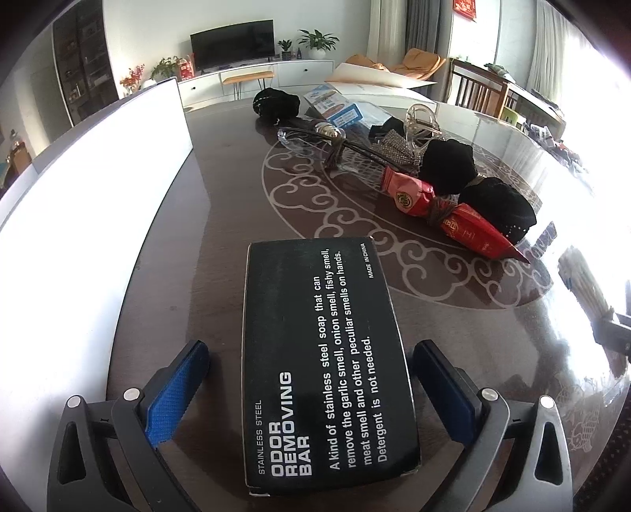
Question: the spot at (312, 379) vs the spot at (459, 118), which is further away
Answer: spot at (459, 118)

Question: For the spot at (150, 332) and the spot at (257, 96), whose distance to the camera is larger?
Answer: spot at (257, 96)

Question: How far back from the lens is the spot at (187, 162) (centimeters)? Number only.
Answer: 23.9

